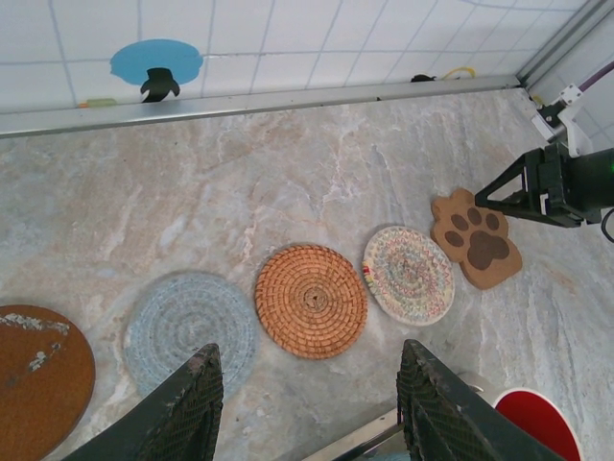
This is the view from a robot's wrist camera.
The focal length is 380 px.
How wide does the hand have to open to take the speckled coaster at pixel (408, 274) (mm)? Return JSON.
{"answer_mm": 106}

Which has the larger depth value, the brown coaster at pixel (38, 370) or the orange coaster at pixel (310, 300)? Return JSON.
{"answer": "orange coaster"}

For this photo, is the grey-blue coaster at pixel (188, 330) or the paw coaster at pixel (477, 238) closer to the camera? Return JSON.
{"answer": "grey-blue coaster"}

